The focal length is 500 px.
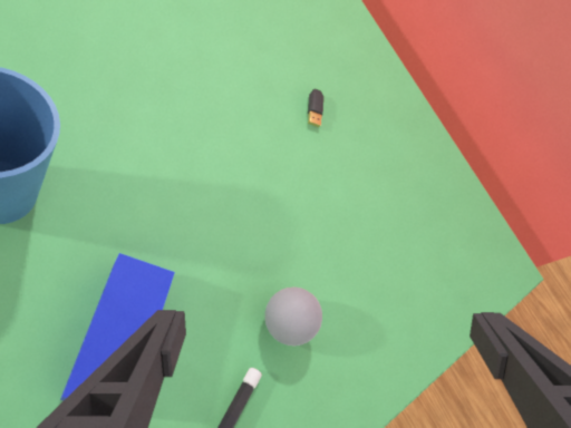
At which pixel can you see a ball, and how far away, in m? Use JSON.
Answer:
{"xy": [293, 315], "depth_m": 0.354}

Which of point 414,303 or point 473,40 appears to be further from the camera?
point 473,40

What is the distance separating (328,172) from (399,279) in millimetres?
117

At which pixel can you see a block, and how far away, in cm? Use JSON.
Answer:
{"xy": [119, 313], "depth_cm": 31.5}

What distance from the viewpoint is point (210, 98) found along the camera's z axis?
443mm

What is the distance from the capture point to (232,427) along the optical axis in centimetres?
34.0

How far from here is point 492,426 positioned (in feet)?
4.250

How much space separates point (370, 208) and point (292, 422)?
0.204m

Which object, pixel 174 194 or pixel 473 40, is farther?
pixel 473 40

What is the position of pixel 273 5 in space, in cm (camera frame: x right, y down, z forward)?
(-1.2, -21.6, 52.0)

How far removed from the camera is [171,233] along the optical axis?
38.1 cm

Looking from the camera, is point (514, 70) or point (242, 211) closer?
point (242, 211)

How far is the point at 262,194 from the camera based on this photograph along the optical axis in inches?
16.88

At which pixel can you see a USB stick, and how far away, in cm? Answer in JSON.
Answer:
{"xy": [316, 107], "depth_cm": 47.8}

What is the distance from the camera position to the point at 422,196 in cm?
50.9

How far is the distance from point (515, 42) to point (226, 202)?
393mm

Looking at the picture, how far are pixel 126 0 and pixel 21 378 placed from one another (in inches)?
12.57

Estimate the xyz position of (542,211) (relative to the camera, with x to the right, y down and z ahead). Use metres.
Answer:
(0.317, -0.003, 0.622)

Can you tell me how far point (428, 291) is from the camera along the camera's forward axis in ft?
1.531

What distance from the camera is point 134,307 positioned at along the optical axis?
320 millimetres
